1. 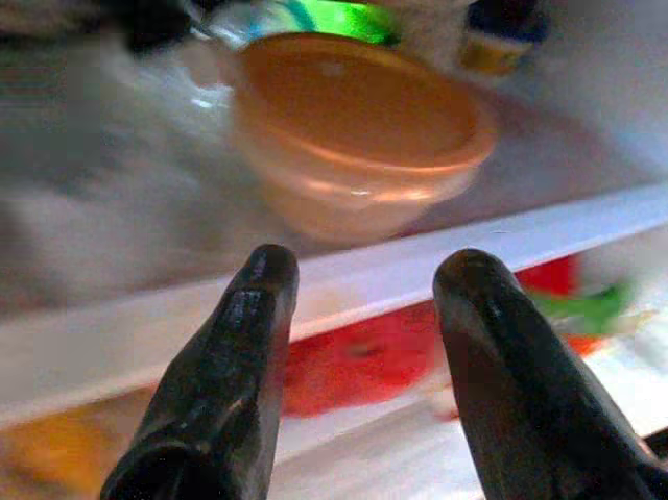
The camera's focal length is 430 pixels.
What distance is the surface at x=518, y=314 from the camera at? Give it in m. ~0.072 meters.
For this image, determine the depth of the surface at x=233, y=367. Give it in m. ~0.061 meters.
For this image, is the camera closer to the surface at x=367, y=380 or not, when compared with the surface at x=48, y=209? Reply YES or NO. NO.
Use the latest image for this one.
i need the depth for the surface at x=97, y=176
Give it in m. ~0.208 meters.
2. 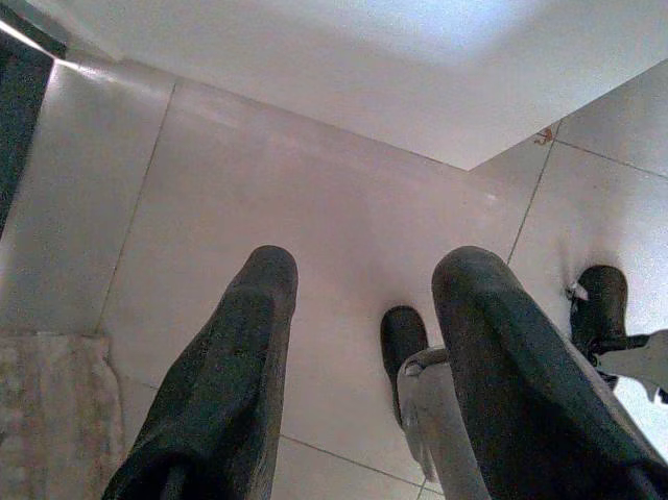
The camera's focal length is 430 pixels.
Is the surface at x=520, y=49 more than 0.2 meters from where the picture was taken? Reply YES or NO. YES.
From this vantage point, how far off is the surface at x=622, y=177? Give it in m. ~0.631 meters.
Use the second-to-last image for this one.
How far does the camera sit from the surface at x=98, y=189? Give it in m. ~0.202 meters.
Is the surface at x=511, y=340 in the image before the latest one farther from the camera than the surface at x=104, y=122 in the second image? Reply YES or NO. NO.
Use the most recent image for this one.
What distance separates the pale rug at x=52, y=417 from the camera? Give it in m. ~0.649 meters.
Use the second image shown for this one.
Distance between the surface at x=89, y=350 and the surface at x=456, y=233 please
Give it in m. ~0.594 meters.
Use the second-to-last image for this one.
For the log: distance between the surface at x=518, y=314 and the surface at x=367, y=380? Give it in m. ~0.284 meters.
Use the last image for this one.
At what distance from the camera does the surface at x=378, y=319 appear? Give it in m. ~0.649 meters.
